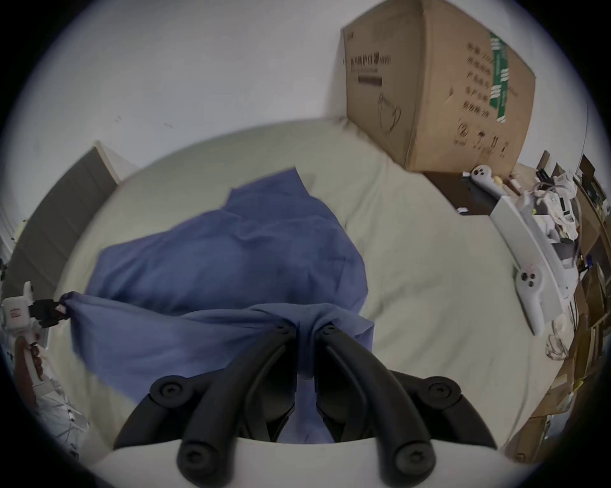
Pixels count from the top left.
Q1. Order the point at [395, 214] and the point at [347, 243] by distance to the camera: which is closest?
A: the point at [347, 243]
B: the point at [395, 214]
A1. A

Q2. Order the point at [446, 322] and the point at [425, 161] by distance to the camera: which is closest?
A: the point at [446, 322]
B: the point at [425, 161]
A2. A

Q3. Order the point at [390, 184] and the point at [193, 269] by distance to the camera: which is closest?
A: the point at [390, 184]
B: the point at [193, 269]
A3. B

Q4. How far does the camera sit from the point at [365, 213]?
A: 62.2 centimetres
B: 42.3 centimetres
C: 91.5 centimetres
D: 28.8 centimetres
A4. D

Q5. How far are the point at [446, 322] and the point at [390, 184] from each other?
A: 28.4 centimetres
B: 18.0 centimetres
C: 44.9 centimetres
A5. A

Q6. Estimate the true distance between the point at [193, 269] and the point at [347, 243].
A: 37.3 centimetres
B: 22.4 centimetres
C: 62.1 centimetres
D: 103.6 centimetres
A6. B

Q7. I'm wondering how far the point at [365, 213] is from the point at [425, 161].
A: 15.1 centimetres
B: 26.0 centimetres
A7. B

